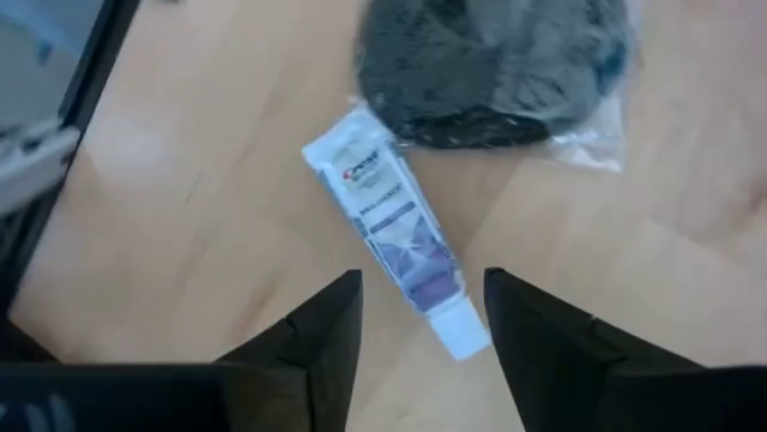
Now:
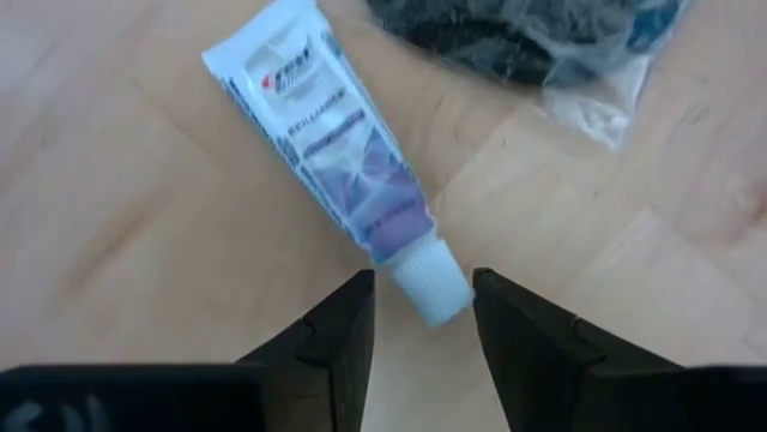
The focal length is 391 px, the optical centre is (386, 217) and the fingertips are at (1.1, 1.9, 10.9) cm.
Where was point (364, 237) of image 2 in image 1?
[410, 295]
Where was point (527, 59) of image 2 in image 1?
[523, 128]
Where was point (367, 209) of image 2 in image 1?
[413, 276]
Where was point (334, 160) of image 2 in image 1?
[391, 237]
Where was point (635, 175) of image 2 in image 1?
[636, 189]
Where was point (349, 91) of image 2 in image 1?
[404, 186]
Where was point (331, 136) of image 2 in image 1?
[390, 219]
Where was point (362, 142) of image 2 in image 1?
[411, 225]
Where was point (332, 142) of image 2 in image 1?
[390, 223]
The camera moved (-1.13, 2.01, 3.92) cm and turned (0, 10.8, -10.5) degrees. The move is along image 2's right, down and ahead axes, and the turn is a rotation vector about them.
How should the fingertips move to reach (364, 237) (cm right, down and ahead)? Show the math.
Same point in image 1: (410, 295)
Lens distortion: small
Without the rotation = (410, 295) rotated by (0, -10.8, 10.5) degrees = (322, 292)
Disparity in y = 292 - 237 = 55 px
Pixels from centre = 292 - 217 = 75 px
Depth = (focal length · move down - pixels from centre · move ahead) / disparity = (391 · 2.01 - 75 · 3.92) / 55 = (785.91 - 294) / 55 = 491.91 / 55 = 8.9 cm
Right of the camera = (x - centre x) · depth / focal length = (364 - 386) · 8.9 / 391 = -0.5 cm
Down from the camera = (y - centre y) · depth / focal length = (237 - 217) · 8.9 / 391 = 0.5 cm
Offset = (right, down, depth) - fingertips = (-0.5, 0.5, 8.9) - (1.1, 1.9, 10.9) = (-1.6, -1.4, -2.0) cm
Between the fingers? no
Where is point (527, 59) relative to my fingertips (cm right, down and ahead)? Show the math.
Same point in image 1: (523, 128)
Lens distortion: small
Without the rotation = (523, 128) rotated by (0, -10.8, 10.5) degrees = (458, 151)
Disparity in y = 151 - 59 = 92 px
Pixels from centre = 151 - 217 = -66 px
Depth = (focal length · move down - pixels from centre · move ahead) / disparity = (391 · 2.01 - (-66) · 3.92) / 92 = (785.91 - (-258.72)) / 92 = 1044.63 / 92 = 11.4 cm
Right of the camera = (x - centre x) · depth / focal length = (527 - 386) · 11.4 / 391 = 4.1 cm
Down from the camera = (y - centre y) · depth / focal length = (59 - 217) · 11.4 / 391 = -4.6 cm
Offset = (right, down, depth) - fingertips = (4.1, -4.6, 11.4) - (1.1, 1.9, 10.9) = (3.0, -6.5, 0.5) cm
Between the fingers? no
